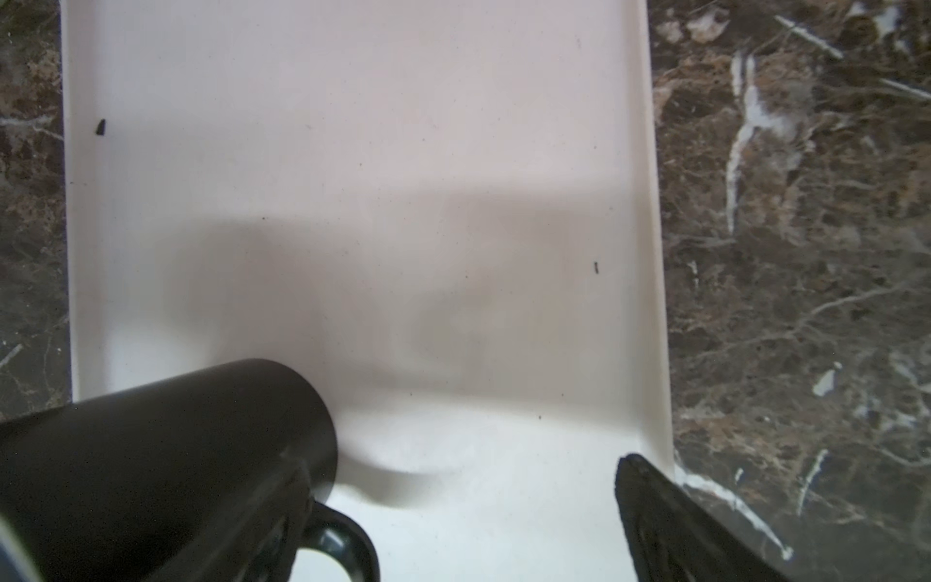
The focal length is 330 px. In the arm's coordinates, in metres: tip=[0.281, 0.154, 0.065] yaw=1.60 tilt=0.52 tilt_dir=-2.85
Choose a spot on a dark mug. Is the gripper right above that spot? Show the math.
Dark mug: at (169, 479)
Going straight down, the gripper lands at: (478, 412)
Offset right in the picture ≈ -0.080 m
Offset up in the picture ≈ 0.000 m
Picture right, in the arm's axes = (cos(yaw), sin(yaw)) = (cos(1.60), sin(1.60)) = (-0.029, 1.000)
Picture up, in the arm's axes = (-sin(yaw), cos(yaw)) = (-1.000, -0.029)
Move = offset right × picture right + offset up × picture up = -0.080 × (-0.029, 1.000) + 0.000 × (-1.000, -0.029) = (0.002, -0.080) m
New position = tip + move = (0.281, 0.154) + (0.002, -0.080) = (0.283, 0.074) m
Length of the move = √(0.002² + (-0.080)²) = 0.080 m
Lined up (within 0.02 m)? 0.080 ≥ 0.02, so no
